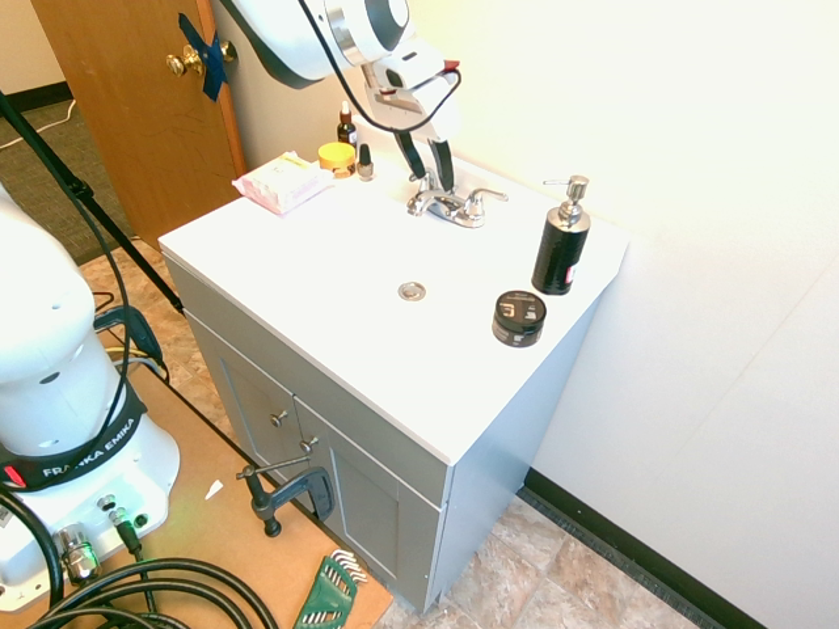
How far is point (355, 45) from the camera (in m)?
0.592
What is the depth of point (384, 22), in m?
0.578
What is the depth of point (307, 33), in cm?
58.6
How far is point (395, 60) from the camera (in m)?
0.668
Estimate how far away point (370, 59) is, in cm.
68.4
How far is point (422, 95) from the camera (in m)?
0.662
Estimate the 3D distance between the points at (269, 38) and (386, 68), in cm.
15.3
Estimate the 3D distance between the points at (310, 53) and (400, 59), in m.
0.125
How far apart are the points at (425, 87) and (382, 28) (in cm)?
10.2
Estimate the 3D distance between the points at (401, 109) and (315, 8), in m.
0.197
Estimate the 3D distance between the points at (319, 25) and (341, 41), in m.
0.028
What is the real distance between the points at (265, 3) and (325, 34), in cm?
7.1
